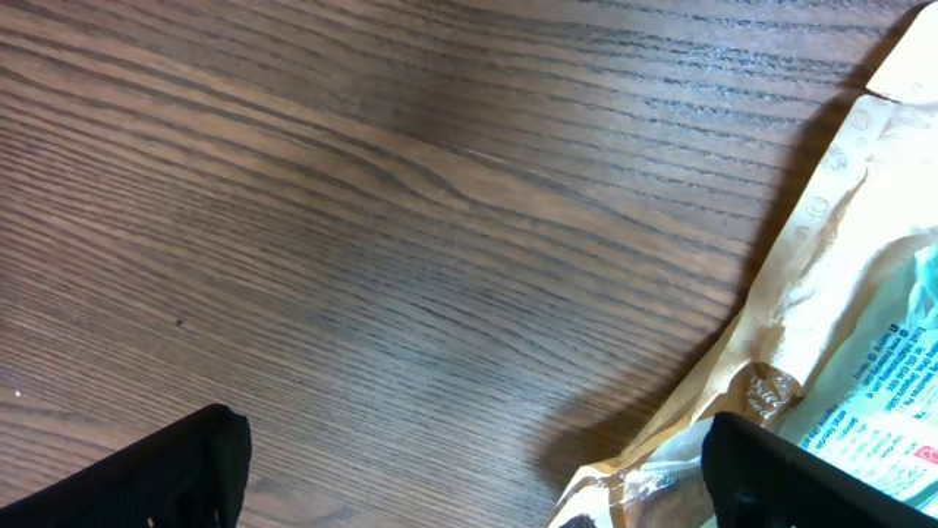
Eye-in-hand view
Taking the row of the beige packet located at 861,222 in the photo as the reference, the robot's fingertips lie below it.
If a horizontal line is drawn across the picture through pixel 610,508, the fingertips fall above it.
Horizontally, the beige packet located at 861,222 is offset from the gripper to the right.
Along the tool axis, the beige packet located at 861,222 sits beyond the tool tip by 49 millimeters.
